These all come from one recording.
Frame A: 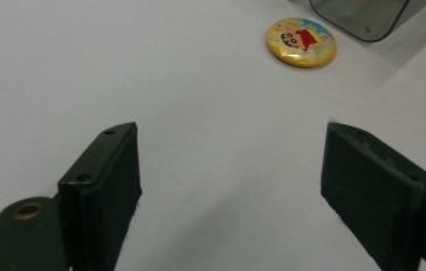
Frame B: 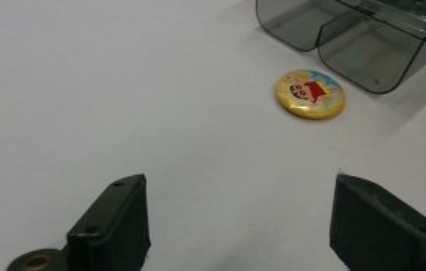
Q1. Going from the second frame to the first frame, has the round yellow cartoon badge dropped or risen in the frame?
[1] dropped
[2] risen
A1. 2

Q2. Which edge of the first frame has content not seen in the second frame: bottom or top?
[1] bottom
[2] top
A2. 1

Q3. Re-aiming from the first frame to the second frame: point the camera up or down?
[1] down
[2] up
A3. 2

